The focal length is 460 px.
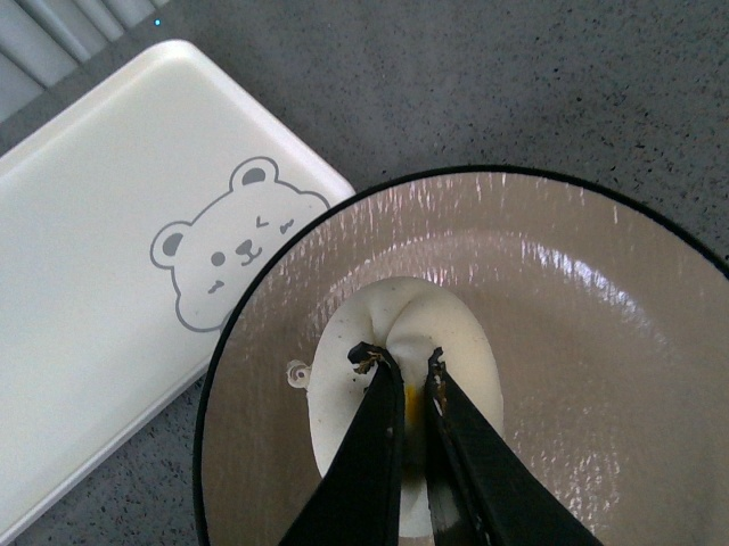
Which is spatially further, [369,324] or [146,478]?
[146,478]

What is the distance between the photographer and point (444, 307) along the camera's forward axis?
0.10 m

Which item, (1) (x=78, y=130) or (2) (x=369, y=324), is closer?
(2) (x=369, y=324)

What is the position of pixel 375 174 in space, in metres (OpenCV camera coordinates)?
(0.007, -0.066, 0.285)

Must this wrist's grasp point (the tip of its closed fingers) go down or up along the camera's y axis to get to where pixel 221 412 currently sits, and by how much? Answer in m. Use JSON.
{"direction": "down", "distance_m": 0.034}

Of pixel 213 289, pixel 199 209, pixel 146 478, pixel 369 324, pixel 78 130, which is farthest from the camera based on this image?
pixel 78 130

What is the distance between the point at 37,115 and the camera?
0.40m

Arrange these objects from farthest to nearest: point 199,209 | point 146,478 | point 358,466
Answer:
point 199,209 > point 146,478 > point 358,466

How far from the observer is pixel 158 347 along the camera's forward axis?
10.38 inches

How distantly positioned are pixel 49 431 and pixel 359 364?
0.803 ft

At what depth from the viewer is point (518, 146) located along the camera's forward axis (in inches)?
10.54

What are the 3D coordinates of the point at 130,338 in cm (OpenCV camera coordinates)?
(-14.1, 3.5, 27.2)

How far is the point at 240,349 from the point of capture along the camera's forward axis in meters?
0.20

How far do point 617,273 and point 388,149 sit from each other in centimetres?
16.2

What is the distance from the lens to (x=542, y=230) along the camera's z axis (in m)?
0.19

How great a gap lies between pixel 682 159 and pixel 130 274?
33.3cm

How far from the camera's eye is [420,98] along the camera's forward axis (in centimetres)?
30.4

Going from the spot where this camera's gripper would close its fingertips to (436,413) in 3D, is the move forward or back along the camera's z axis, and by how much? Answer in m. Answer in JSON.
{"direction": "back", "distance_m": 0.022}

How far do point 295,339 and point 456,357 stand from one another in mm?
117

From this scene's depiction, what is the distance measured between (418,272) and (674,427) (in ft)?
0.37

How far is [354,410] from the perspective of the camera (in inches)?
3.85

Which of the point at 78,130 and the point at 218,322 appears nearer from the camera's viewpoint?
the point at 218,322

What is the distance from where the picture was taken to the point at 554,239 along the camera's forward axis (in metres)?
0.19

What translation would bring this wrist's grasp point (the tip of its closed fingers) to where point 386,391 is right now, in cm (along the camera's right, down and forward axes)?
(-0.5, 0.0, -1.7)

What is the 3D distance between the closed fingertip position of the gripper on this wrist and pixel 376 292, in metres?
0.02

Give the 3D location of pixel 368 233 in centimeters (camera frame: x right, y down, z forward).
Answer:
(0.2, -2.1, 21.0)

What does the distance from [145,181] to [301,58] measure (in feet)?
0.49
